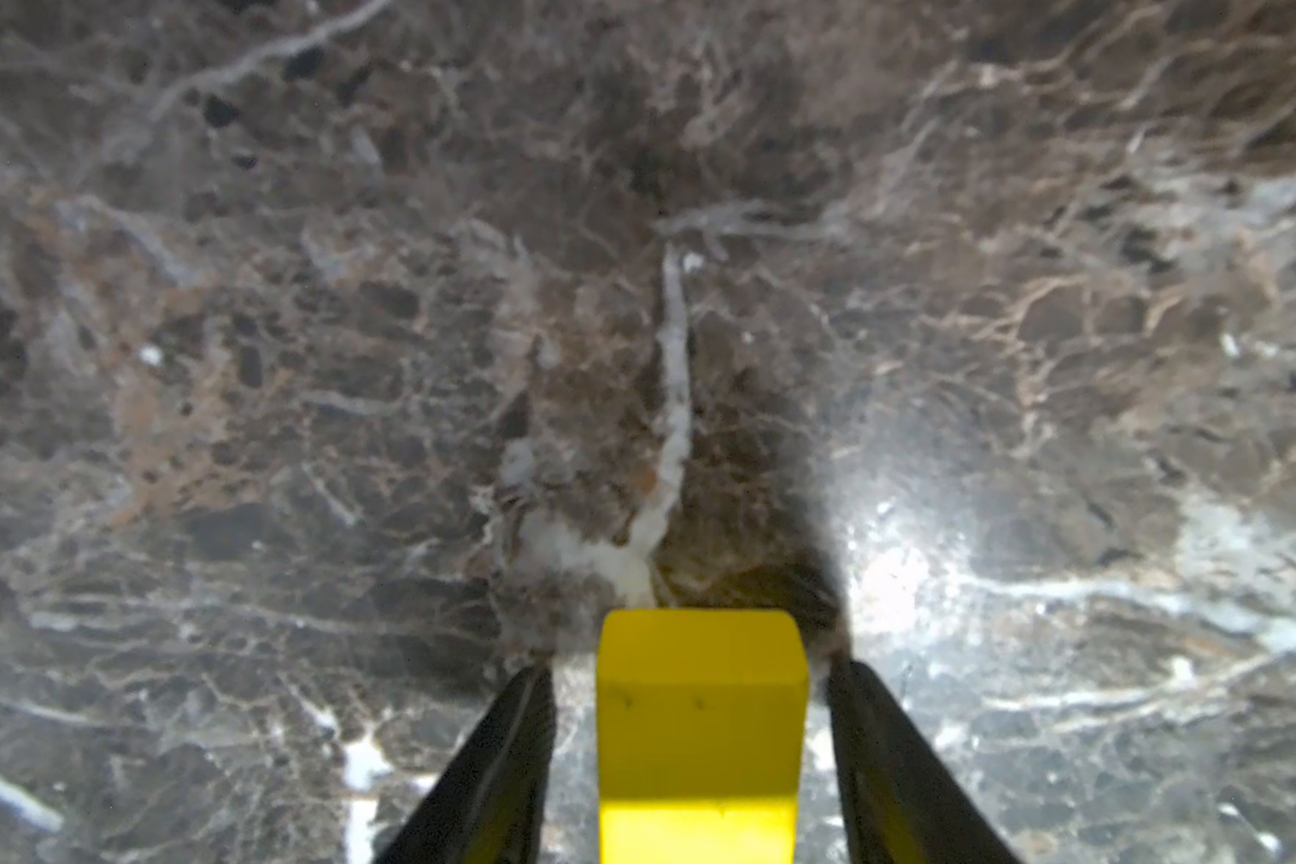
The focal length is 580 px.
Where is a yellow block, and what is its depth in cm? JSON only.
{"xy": [700, 674], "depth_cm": 7.5}
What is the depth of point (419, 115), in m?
0.071
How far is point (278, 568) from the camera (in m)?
0.088
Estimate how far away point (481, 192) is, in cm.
7.4
